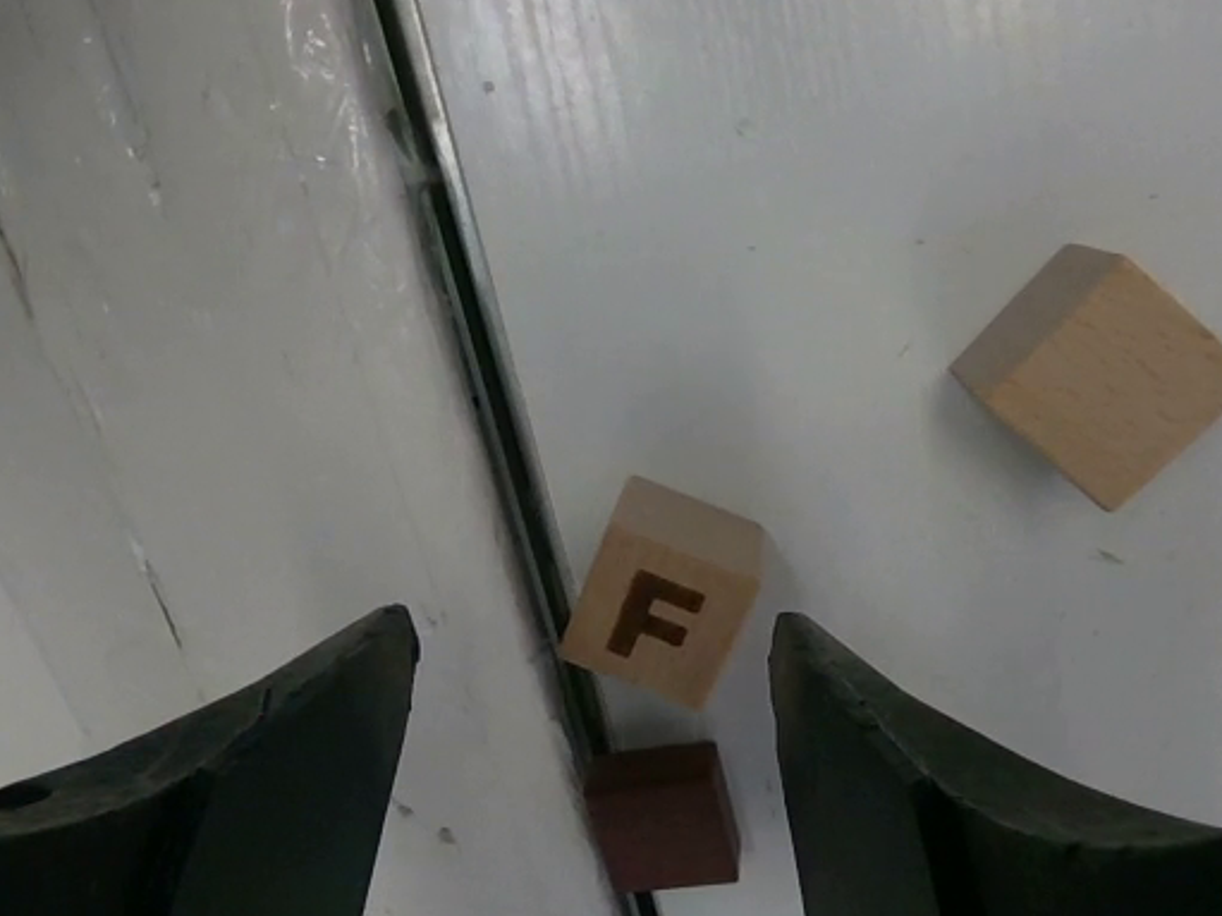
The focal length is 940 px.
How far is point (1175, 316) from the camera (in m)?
0.14
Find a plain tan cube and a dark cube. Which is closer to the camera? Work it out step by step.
Plain tan cube: at (1103, 376), depth ≈ 14.5 cm
Dark cube: at (663, 816), depth ≈ 20.8 cm
Compare the depths: 14.5 < 20.8
Answer: plain tan cube
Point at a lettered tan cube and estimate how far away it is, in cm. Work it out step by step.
Position in the image: (663, 596)
Edges: (635, 680), (703, 504)
Apparent span = √((703 − 635)² + (680 − 504)²) = 189 px
Actual span ≈ 3.8 cm
Depth = focal length × actual span ÷ apparent span = 940 × 3.8 ÷ 189 = 18.9 cm
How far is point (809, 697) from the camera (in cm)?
11.5
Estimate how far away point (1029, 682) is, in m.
0.20
